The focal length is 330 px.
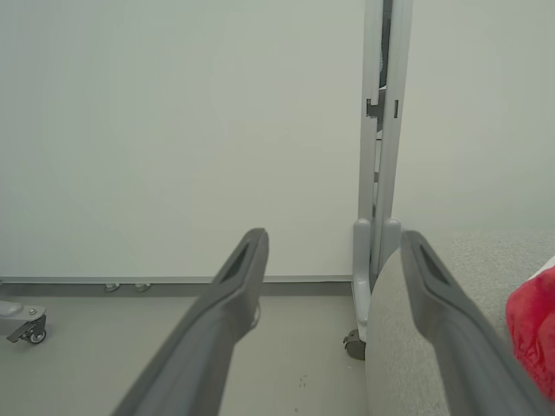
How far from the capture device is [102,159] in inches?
29.79

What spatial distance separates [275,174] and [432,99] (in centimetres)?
35.3

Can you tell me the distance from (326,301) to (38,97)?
768mm

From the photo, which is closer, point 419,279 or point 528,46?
point 419,279

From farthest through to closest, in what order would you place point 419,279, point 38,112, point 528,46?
point 38,112 → point 528,46 → point 419,279

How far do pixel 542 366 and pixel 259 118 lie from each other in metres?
0.598

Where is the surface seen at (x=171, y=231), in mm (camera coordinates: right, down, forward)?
(-246, 56, 813)

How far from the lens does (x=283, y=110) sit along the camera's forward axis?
0.667 meters

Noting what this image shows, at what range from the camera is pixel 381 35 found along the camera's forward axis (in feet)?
1.962

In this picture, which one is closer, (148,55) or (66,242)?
(148,55)

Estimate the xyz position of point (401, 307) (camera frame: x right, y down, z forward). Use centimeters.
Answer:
(14.7, 11.9, 37.8)

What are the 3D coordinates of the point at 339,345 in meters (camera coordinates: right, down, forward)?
(0.133, 0.299, 0.702)

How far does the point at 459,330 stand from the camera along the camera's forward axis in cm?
6.7

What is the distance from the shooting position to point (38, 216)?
83.7cm

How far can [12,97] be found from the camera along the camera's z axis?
0.720 meters

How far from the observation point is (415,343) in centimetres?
32.1

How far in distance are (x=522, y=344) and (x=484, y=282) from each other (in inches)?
4.58

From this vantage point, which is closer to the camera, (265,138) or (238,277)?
(238,277)

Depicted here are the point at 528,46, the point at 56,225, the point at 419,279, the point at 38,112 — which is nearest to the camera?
the point at 419,279

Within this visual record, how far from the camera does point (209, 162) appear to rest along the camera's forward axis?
28.77 inches

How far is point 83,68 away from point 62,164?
21.7 cm

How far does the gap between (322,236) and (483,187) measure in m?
0.372

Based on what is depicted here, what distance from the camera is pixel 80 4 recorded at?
0.631 metres
